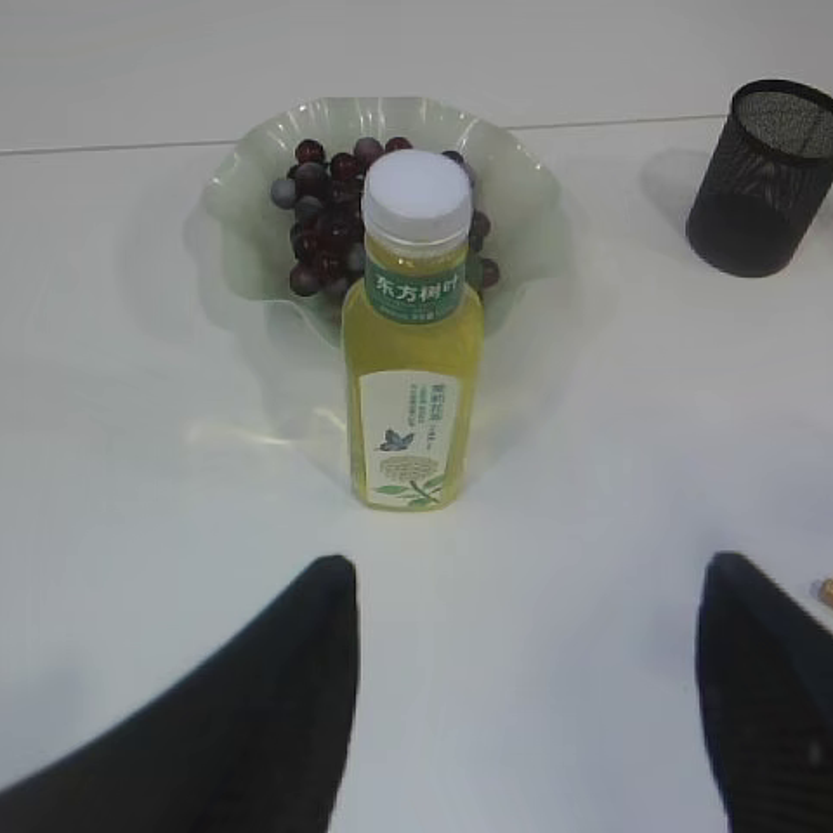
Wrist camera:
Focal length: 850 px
- In this wrist-cam shot, is the bottle @ (412, 337) on the left or the right side of the fingers?
= left
